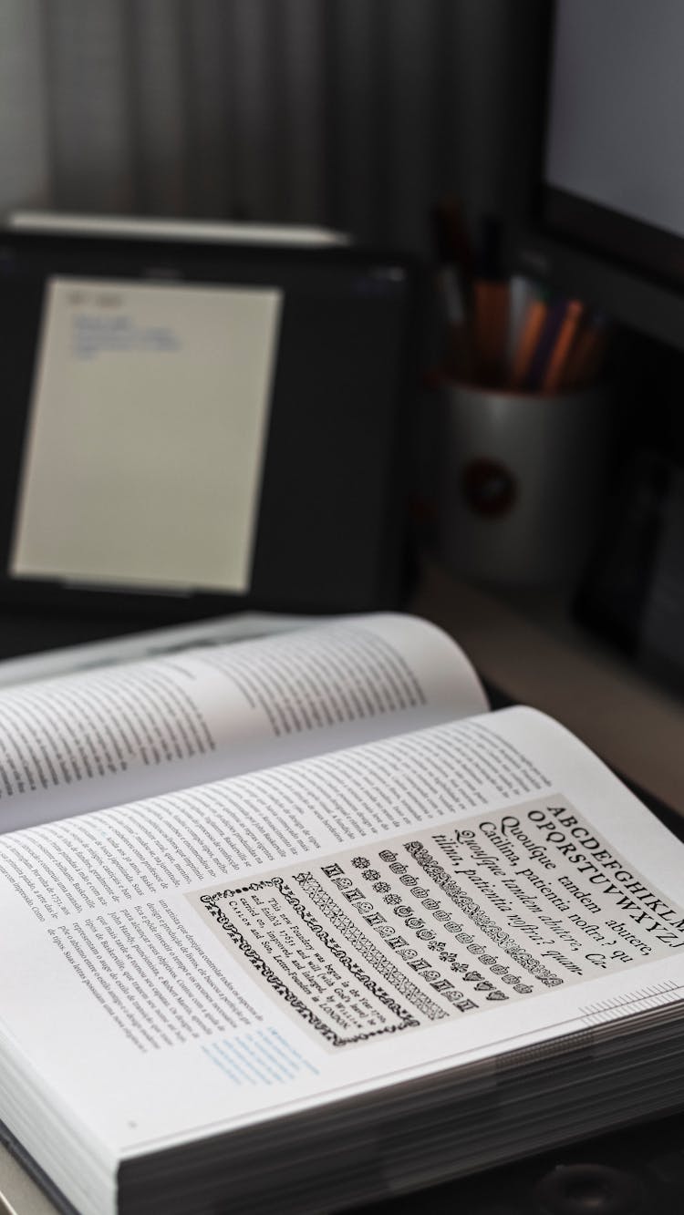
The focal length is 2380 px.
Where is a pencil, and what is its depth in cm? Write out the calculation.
Position in the image: (490, 329)
Endpoints: (490, 281), (490, 384)
Apparent size = 384 - 281 = 103 px
Physical size ~ 5.2 cm
Depth = focal length * physical size / apparent size = 2380 * 5.2 / 103 = 120.2 cm
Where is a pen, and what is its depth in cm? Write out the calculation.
Position in the image: (529, 339)
Endpoints: (514, 386), (542, 292)
Apparent size = sqrt((542 - 514)**2 + (386 - 292)**2) = 98 px
Physical size ~ 4.9 cm
Depth = focal length * physical size / apparent size = 2380 * 4.9 / 98 = 119.0 cm
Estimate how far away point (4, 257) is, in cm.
115.1
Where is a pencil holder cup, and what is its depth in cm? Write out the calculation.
Position in the image: (522, 481)
Endpoints: (500, 583), (538, 394)
Apparent size = sqrt((538 - 500)**2 + (583 - 394)**2) = 193 px
Physical size ~ 9.6 cm
Depth = focal length * physical size / apparent size = 2380 * 9.6 / 193 = 118.4 cm
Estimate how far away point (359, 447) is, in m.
1.13
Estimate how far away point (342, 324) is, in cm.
113.5
